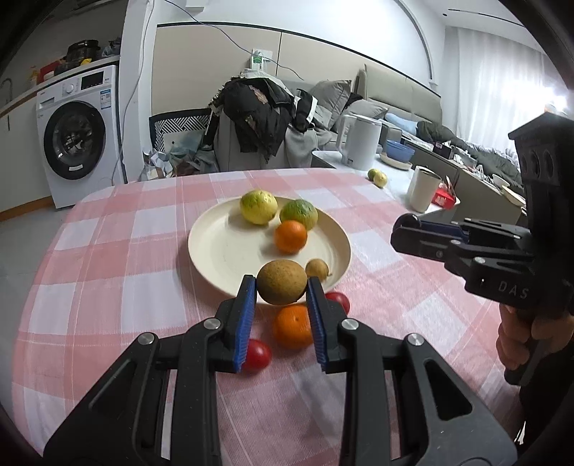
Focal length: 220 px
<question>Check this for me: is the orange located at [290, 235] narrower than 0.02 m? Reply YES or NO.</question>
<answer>NO</answer>
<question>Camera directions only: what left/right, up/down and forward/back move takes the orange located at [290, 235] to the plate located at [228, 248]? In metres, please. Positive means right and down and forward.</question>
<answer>-0.077, 0.017, 0.014</answer>
